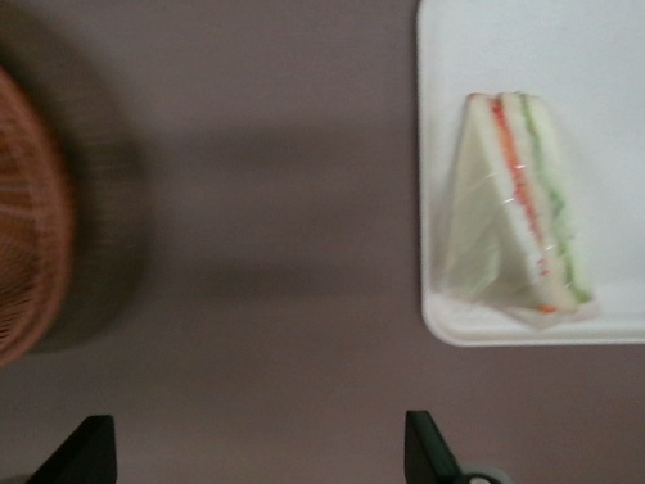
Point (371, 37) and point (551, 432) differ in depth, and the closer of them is point (371, 37).
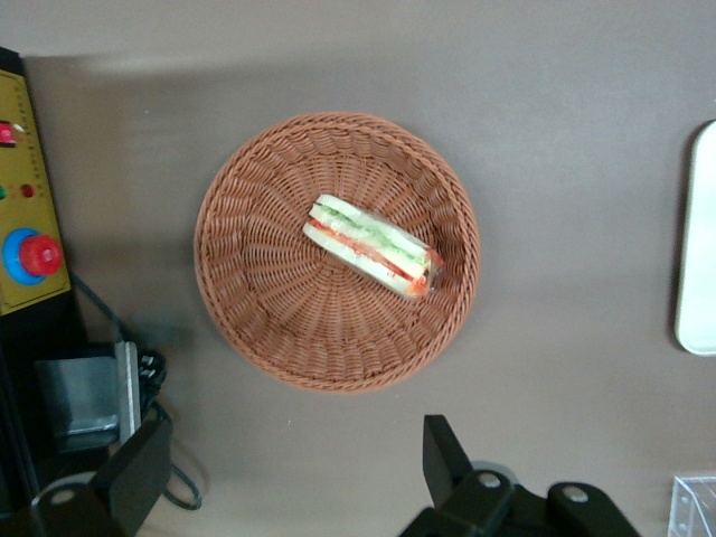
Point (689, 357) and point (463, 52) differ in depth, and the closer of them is point (463, 52).
